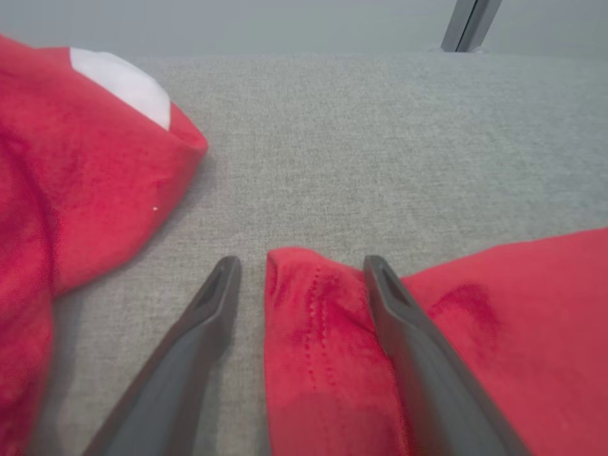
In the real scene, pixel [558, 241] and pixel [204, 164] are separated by 14 cm, point to point.
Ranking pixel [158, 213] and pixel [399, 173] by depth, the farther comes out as pixel [399, 173].
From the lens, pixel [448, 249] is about 11 cm away.
